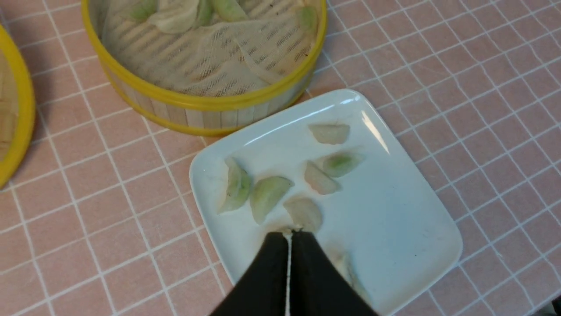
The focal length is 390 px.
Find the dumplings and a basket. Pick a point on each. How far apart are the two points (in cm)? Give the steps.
Dumplings: pixel (267, 195), depth ~ 40.9 cm
Basket: pixel (197, 103), depth ~ 38.3 cm
Gap across the image ~ 11.3 cm
Depth gap = 40.9 - 38.3 = 2.6 cm
Total distance = sqrt(gap across the image**2 + depth gap**2) = sqrt(11.3**2 + 2.6**2) = 11.6 cm
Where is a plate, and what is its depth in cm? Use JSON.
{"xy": [394, 211], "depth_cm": 43.9}
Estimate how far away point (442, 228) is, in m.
0.43
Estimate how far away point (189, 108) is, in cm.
38.8
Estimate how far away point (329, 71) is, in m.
0.51
